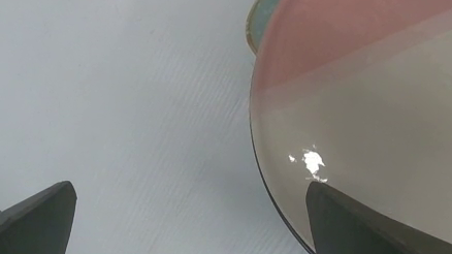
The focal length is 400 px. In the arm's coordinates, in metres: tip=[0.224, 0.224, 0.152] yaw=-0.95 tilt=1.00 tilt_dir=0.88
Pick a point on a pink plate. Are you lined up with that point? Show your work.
Pink plate: pixel (396, 84)
Spot straight below the gripper: (265, 189)
Error right in the image ~ 0.079 m
Error up in the image ~ 0.054 m
Image right, in the arm's axes = (cos(yaw), sin(yaw)) = (cos(-0.95), sin(-0.95)) = (0.582, -0.813)
Image up, in the arm's axes = (-sin(yaw), cos(yaw)) = (0.813, 0.582)
Move = error right * image right + error up * image up = 0.079 * (0.582, -0.813) + 0.054 * (0.813, 0.582) = (0.090, -0.033) m
New position = tip + move = (0.224, 0.224) + (0.090, -0.033) = (0.314, 0.191) m
Length of the move = sqrt(0.090**2 + (-0.033)**2) = 0.096 m
Lined up (within 0.02 m)? 0.096 >= 0.02, so no
